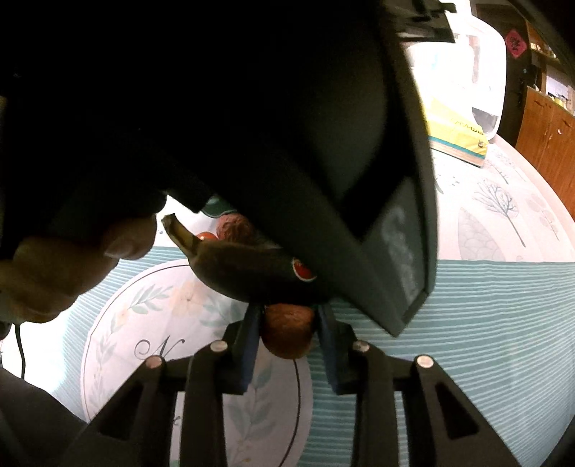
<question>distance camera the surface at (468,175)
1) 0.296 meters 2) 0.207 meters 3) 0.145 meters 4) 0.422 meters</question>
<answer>2</answer>
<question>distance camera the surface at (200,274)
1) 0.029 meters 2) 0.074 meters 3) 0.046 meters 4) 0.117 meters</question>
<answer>4</answer>
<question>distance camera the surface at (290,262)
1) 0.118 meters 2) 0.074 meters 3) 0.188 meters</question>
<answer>1</answer>
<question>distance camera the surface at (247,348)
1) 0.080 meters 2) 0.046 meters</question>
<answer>1</answer>
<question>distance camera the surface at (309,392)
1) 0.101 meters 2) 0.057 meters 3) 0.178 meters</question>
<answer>1</answer>
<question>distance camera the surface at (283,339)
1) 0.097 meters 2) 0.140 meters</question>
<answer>1</answer>
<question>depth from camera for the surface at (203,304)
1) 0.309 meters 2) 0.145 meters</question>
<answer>2</answer>
